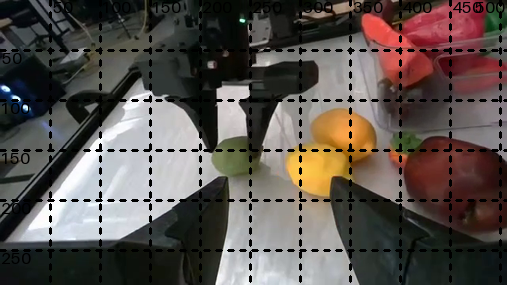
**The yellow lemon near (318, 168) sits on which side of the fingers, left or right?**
right

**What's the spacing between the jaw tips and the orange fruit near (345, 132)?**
159 mm

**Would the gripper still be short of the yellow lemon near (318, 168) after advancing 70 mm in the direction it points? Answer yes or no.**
yes

